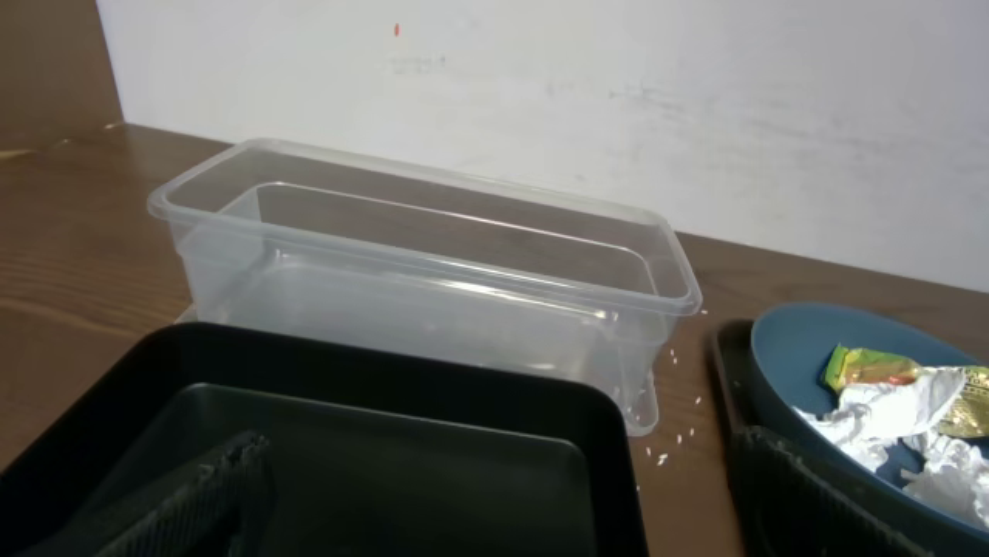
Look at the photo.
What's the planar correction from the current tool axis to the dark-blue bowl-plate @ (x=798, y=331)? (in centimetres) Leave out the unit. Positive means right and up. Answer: 24.1, -14.2
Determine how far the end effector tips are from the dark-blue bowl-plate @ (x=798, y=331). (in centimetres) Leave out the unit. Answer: 38.9
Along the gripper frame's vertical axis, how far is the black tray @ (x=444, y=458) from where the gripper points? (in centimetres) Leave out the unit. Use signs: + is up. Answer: -14.4
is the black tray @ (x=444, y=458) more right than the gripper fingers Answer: No.
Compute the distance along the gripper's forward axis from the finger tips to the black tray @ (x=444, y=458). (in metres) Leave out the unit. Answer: 0.140
